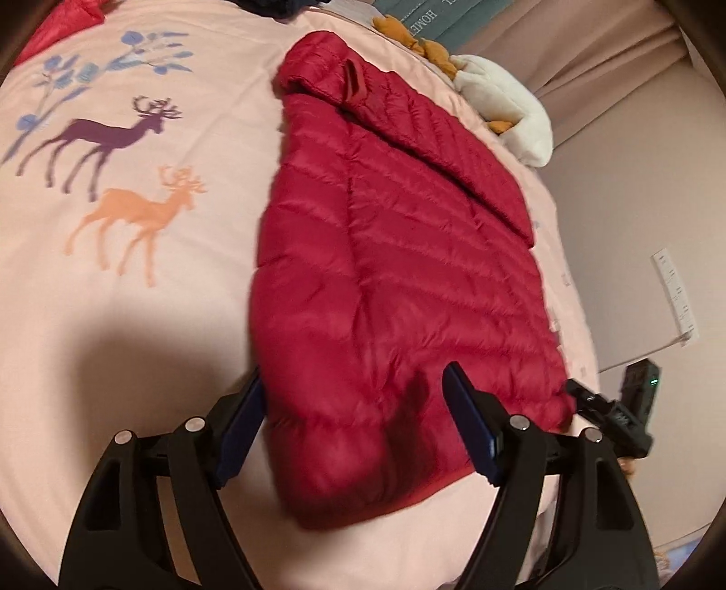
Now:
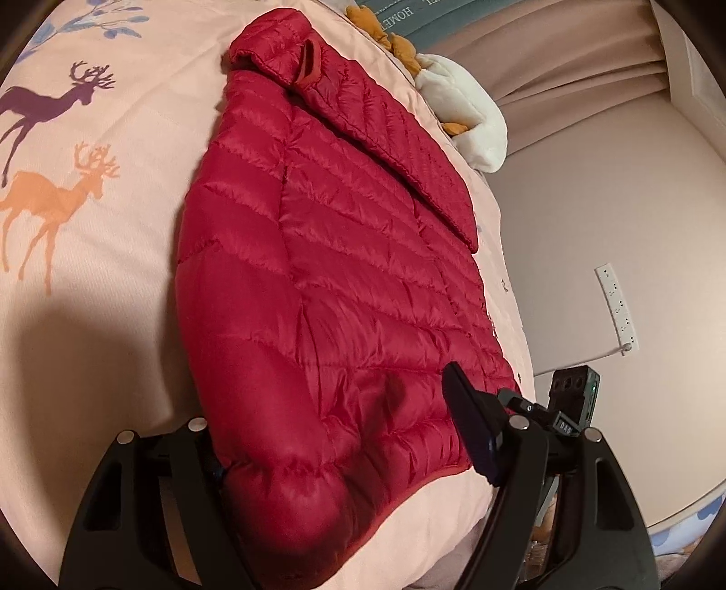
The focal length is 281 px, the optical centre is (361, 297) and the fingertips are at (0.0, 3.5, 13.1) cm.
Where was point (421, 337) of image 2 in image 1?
[484, 321]
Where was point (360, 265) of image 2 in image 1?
[424, 260]
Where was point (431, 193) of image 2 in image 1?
[484, 192]
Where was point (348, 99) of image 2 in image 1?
[396, 111]
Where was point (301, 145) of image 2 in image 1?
[362, 158]
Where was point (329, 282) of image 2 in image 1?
[393, 277]
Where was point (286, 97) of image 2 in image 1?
[340, 115]
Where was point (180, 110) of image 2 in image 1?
[247, 134]
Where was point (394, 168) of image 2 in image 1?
[446, 171]
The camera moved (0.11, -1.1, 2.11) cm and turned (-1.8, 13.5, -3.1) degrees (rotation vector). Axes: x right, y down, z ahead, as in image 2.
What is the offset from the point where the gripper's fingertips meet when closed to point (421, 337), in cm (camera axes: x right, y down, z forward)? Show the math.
Match in image 1: (484, 321)
Lens distortion: too large to triangulate
Depth by eye ≈ 17.5 cm
Right of the camera ≈ 3.9 cm
Down from the camera ≈ 2.6 cm
Offset = (right, down, depth) - fingertips = (3.9, 2.6, 17.5) - (0.0, 3.5, 13.1) = (3.9, -0.9, 4.4) cm
Is that point where the fingertips would close? no
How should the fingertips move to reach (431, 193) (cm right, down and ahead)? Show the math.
Match in image 1: (484, 192)
Lens distortion: too large to triangulate
Depth by eye ≈ 31.6 cm
Right of the camera ≈ 8.5 cm
Down from the camera ≈ -12.5 cm
Offset = (right, down, depth) - fingertips = (8.5, -12.5, 31.6) - (0.0, 3.5, 13.1) = (8.5, -16.0, 18.5) cm
Is that point where the fingertips would close? no
